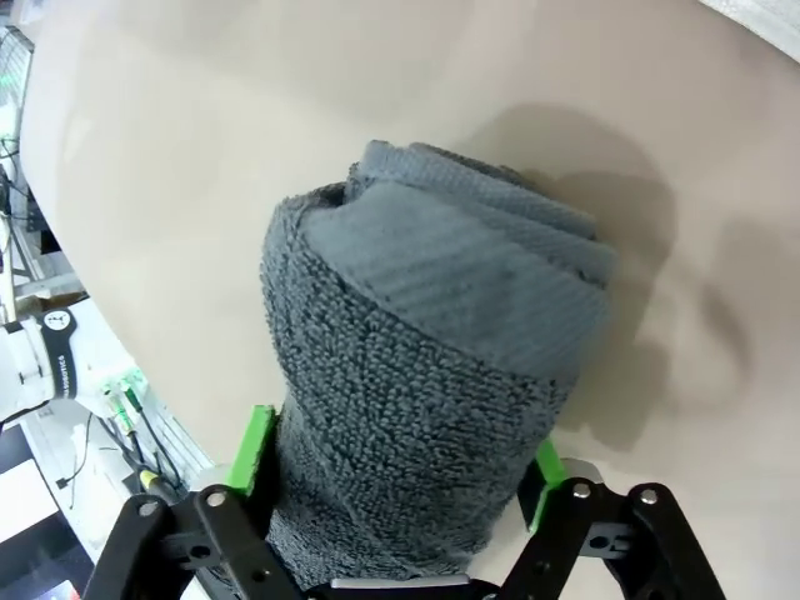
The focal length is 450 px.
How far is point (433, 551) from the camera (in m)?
0.099
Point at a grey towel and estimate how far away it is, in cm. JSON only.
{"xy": [434, 293], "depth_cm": 8.4}
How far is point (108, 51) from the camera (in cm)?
25.4
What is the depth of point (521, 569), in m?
0.074
